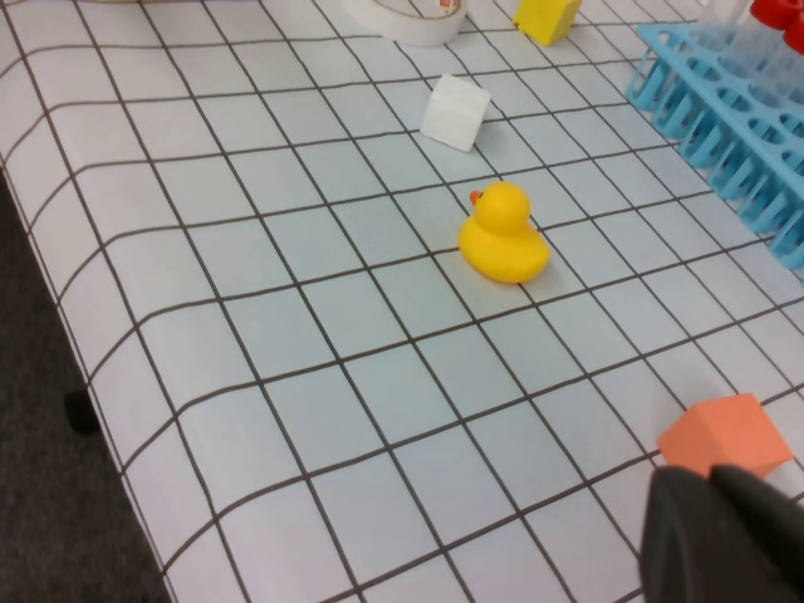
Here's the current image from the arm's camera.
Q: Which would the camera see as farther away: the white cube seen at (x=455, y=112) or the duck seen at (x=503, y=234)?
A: white cube
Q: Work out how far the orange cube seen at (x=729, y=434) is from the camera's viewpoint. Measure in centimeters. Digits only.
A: 33.6
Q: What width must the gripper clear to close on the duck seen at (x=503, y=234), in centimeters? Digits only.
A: 4.0
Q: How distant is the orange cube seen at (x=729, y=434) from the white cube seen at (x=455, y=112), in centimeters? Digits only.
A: 24.2
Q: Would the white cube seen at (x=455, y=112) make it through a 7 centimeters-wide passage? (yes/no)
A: Yes
